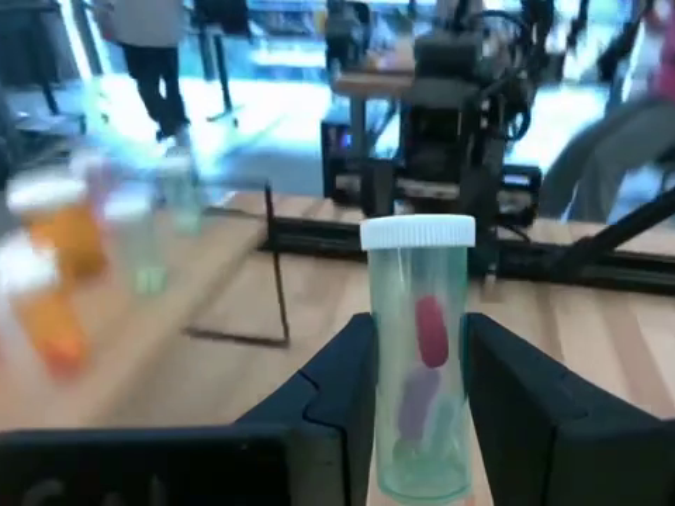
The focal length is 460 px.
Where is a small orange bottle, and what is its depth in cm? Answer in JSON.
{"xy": [27, 269], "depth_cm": 21.8}
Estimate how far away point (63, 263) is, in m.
0.306
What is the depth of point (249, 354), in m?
0.466
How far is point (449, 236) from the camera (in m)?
0.097
